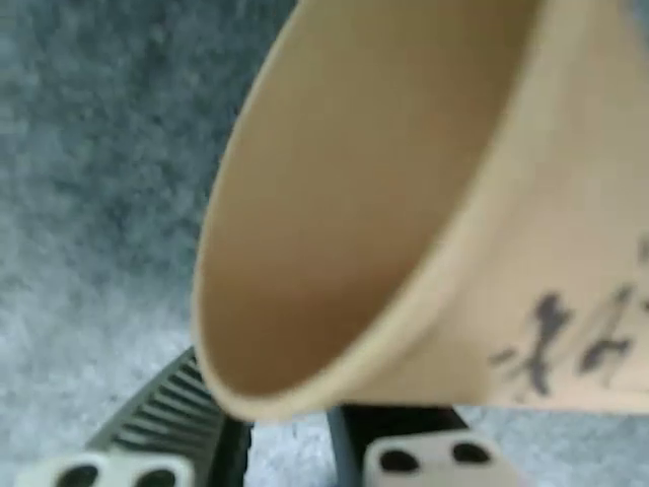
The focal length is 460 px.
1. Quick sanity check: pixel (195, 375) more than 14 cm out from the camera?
No.
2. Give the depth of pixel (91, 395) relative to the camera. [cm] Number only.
13.0
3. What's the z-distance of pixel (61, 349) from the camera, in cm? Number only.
12.3
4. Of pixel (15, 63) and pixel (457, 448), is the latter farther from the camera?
No.
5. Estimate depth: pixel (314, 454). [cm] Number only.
15.6
